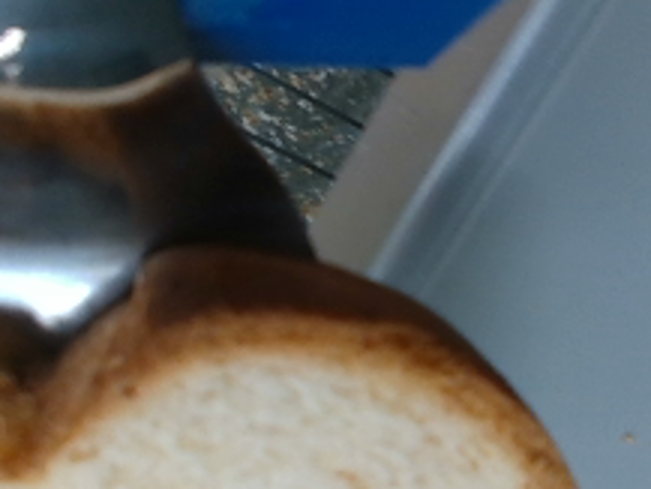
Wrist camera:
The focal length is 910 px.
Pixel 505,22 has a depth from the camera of 16.0 cm.
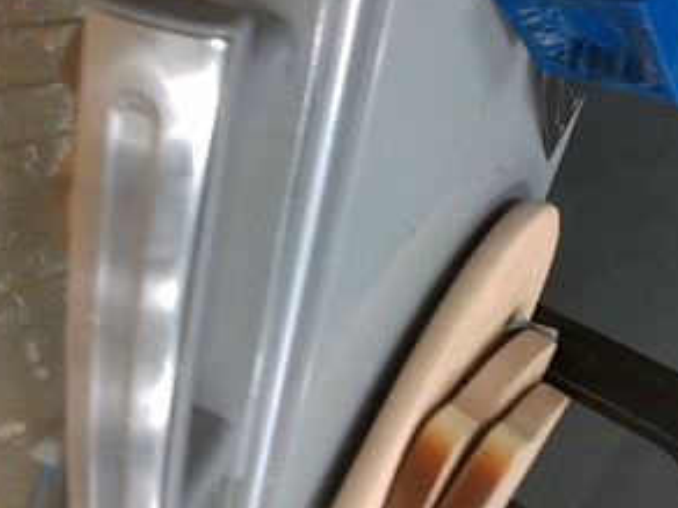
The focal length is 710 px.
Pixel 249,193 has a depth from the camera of 15.6 cm.
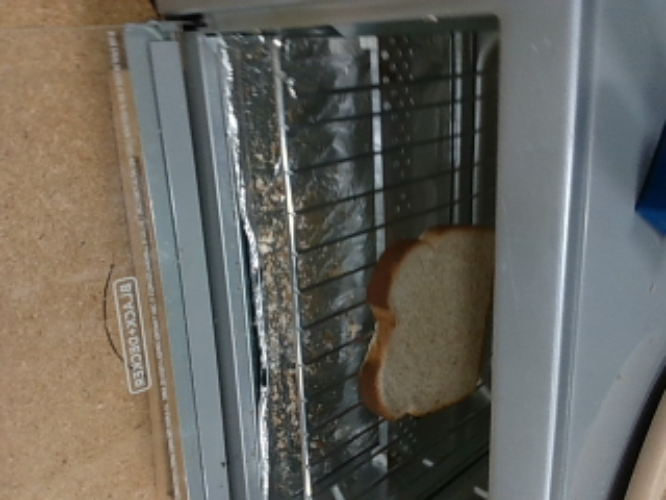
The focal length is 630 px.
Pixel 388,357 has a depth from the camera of 31.7 cm.
